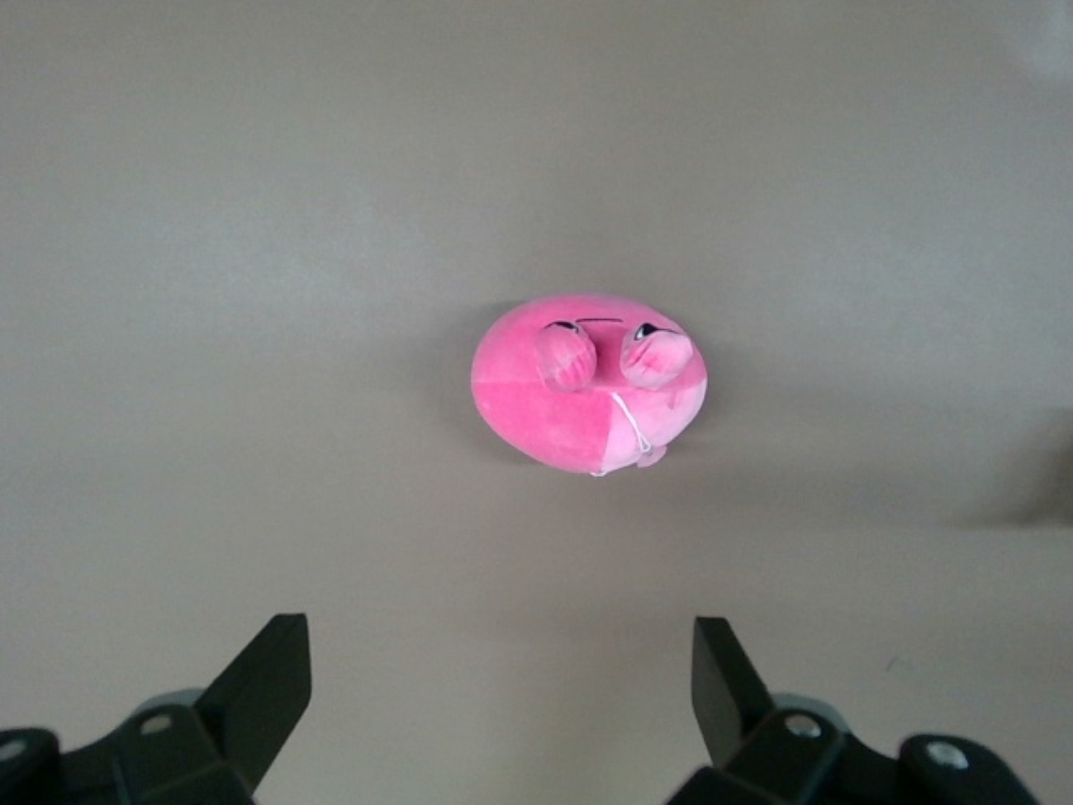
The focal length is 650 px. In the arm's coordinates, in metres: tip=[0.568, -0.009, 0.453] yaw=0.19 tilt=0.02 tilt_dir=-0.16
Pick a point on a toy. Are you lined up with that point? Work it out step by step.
Toy: pixel (587, 381)
Going straight down, the gripper lands at: (520, 444)
Gap right in the picture ≈ 0.047 m
Gap up in the picture ≈ 0.055 m
Picture right, in the arm's axes = (cos(yaw), sin(yaw)) = (cos(0.19), sin(0.19)) = (0.982, 0.189)
Picture up, in the arm's axes = (-sin(yaw), cos(yaw)) = (-0.189, 0.982)
Move = gap right · picture right + gap up · picture up = 0.047 · (0.982, 0.189) + 0.055 · (-0.189, 0.982) = (0.036, 0.063) m
Target = tip + move = (0.568, -0.009) + (0.036, 0.063) = (0.604, 0.054) m
Length of the move = √(0.036² + 0.063²) = 0.073 m
Lined up (within 0.02 m)? 0.073 ≥ 0.02, so no
